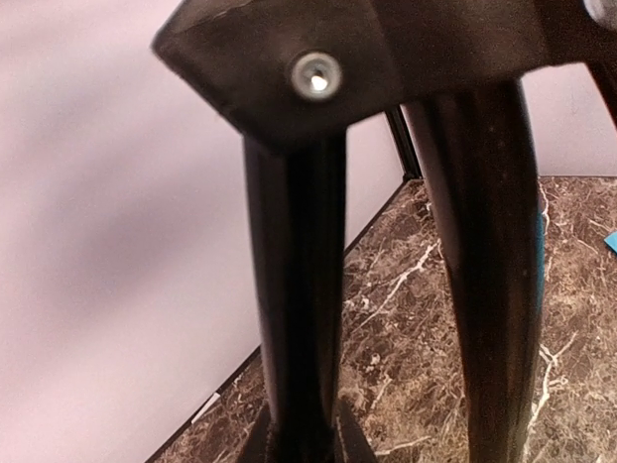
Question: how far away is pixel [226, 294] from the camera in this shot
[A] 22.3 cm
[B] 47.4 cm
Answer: B

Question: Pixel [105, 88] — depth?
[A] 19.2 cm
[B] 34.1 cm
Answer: B

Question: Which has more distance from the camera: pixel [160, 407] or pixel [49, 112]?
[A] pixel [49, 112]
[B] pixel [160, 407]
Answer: B

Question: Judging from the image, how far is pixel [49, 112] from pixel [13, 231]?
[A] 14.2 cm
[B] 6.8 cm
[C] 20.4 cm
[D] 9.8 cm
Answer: A

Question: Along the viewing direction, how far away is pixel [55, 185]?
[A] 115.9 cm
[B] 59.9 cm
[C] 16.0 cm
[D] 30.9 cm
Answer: D

